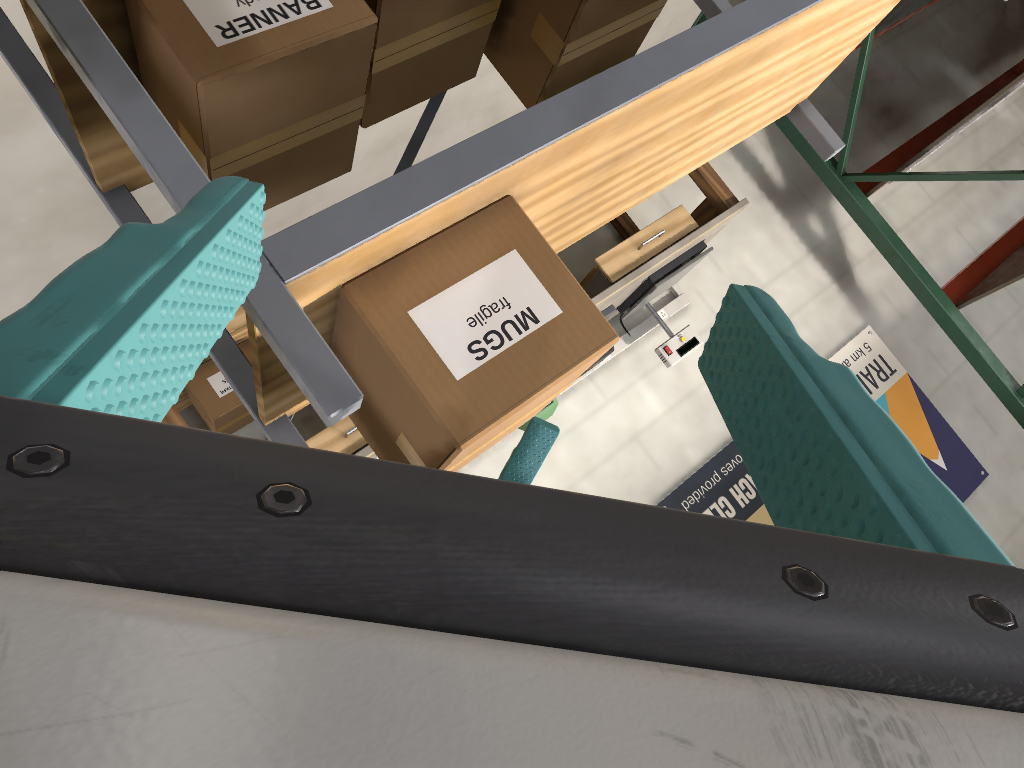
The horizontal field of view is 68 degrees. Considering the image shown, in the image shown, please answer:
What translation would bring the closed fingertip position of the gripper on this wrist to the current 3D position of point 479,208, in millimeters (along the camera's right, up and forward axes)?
(-31, 161, 623)

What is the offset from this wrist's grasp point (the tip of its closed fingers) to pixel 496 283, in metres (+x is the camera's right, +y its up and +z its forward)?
(-0.012, 0.078, 0.599)

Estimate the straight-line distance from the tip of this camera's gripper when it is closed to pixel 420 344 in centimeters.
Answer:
56.2

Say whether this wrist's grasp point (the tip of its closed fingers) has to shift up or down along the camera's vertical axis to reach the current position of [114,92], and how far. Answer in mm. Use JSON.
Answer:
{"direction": "up", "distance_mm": 229}

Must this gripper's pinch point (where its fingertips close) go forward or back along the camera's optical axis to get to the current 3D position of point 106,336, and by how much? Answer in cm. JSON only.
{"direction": "back", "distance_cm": 8.0}

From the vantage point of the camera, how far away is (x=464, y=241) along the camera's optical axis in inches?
31.03

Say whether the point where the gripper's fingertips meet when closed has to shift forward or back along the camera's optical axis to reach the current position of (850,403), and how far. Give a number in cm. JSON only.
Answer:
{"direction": "back", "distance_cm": 4.6}

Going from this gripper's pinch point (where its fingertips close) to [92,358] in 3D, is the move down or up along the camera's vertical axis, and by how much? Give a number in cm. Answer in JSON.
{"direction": "down", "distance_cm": 2.2}

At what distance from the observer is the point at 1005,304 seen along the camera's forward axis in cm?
448.4

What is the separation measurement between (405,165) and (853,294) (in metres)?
3.604

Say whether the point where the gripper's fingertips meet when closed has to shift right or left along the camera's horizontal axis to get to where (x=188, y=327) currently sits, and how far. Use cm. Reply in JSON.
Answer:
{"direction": "left", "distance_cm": 5.3}

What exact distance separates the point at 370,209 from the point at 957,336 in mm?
3457

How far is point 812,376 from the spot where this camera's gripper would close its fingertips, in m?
0.076

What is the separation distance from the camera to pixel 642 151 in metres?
1.035

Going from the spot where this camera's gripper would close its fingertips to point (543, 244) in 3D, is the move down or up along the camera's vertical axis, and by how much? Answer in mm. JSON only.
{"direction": "up", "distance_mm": 124}

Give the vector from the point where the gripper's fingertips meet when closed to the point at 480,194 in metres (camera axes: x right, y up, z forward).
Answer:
(-0.028, 0.167, 0.587)

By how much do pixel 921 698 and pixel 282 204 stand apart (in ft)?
8.961

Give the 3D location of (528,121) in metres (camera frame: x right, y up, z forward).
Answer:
(0.017, 0.267, 0.775)

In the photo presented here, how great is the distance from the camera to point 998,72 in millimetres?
5143

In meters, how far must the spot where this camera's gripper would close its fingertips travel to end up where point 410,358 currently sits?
0.555
